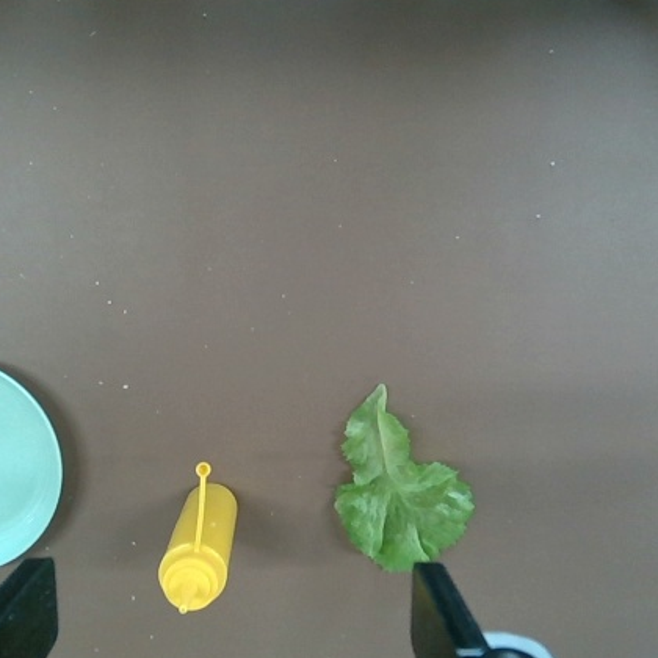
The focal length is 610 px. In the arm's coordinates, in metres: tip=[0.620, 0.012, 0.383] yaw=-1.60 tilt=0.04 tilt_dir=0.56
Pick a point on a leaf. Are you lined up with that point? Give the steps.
Leaf: pixel (406, 509)
Going straight down, the gripper lands at: (274, 387)
Offset right in the picture ~ 0.118 m
Offset up in the picture ~ -0.113 m
Picture right, in the arm's axes = (cos(yaw), sin(yaw)) = (cos(-1.60), sin(-1.60)) = (-0.029, -1.000)
Picture up, in the arm's axes = (-sin(yaw), cos(yaw)) = (1.000, -0.029)
Move = offset right * picture right + offset up * picture up = 0.118 * (-0.029, -1.000) + (-0.113) * (1.000, -0.029) = (-0.116, -0.115) m
New position = tip + move = (0.620, 0.012) + (-0.116, -0.115) = (0.504, -0.103) m
Length of the move = sqrt((-0.116)**2 + (-0.115)**2) = 0.163 m
Lined up (within 0.02 m)? 0.163 >= 0.02, so no
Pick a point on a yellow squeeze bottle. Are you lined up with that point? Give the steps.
Yellow squeeze bottle: pixel (198, 556)
Going straight down, the gripper lands at: (274, 387)
Offset right in the picture ~ -0.050 m
Offset up in the picture ~ -0.098 m
Picture right, in the arm's axes = (cos(yaw), sin(yaw)) = (cos(-1.60), sin(-1.60)) = (-0.029, -1.000)
Picture up, in the arm's axes = (-sin(yaw), cos(yaw)) = (1.000, -0.029)
Move = offset right * picture right + offset up * picture up = -0.050 * (-0.029, -1.000) + (-0.098) * (1.000, -0.029) = (-0.097, 0.053) m
New position = tip + move = (0.620, 0.012) + (-0.097, 0.053) = (0.523, 0.065) m
Length of the move = sqrt((-0.097)**2 + 0.053**2) = 0.111 m
Lined up (within 0.02 m)? 0.111 >= 0.02, so no
